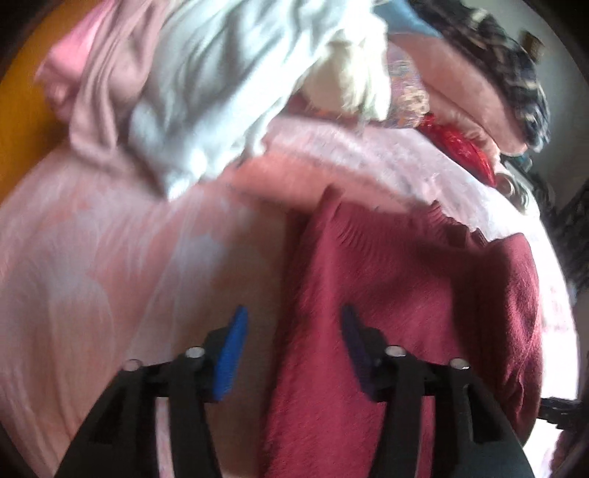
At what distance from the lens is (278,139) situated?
32.0 centimetres

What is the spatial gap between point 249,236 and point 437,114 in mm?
683

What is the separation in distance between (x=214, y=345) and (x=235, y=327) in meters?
0.017

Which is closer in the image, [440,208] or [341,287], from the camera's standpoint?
[341,287]

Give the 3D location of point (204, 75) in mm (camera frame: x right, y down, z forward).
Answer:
(-94, -185, 174)

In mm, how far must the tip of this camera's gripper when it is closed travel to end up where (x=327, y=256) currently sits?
65

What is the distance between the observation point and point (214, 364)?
0.238 ft

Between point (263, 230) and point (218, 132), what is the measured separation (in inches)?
4.28

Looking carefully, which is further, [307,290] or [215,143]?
[215,143]

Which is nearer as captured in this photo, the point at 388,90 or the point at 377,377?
the point at 377,377

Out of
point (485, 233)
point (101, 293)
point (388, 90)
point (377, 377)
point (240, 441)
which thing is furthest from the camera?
point (485, 233)

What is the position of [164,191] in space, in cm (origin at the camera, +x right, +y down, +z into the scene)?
(-14.1, -6.5, 21.5)

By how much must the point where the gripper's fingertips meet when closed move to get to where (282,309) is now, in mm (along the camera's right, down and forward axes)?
(-8, 13, 46)

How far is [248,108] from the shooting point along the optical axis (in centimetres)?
18.8

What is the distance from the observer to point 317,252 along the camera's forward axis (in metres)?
0.178

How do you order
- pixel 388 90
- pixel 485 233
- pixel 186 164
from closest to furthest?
1. pixel 186 164
2. pixel 388 90
3. pixel 485 233

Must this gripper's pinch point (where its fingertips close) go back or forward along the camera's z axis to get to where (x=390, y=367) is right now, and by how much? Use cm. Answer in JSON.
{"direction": "back", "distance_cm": 6.1}

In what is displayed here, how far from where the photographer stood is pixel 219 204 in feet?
0.766

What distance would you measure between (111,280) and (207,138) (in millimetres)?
166

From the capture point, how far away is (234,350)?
0.297 ft

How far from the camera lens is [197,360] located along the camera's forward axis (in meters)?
0.071

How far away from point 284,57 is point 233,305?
0.244 metres

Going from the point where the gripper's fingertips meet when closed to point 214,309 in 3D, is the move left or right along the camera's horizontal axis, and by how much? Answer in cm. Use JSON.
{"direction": "left", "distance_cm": 6.4}

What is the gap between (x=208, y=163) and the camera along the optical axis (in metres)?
0.221

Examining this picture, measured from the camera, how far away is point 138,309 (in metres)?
0.157

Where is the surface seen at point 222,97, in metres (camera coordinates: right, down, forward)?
(-0.068, -0.146, 0.174)

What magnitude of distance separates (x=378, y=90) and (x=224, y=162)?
23.1 centimetres
